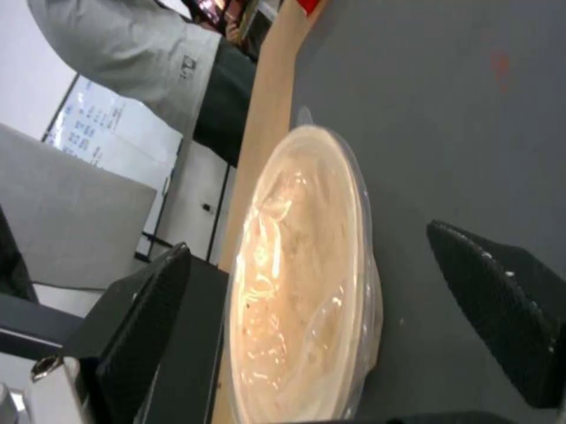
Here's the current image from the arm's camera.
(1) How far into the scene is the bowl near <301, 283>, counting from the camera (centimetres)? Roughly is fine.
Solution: 24 centimetres.
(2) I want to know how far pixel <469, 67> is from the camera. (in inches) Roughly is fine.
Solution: 8 inches.
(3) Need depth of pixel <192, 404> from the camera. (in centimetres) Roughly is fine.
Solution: 38 centimetres.
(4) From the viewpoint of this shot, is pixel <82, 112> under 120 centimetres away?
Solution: No.
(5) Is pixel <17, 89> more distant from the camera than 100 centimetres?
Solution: Yes.
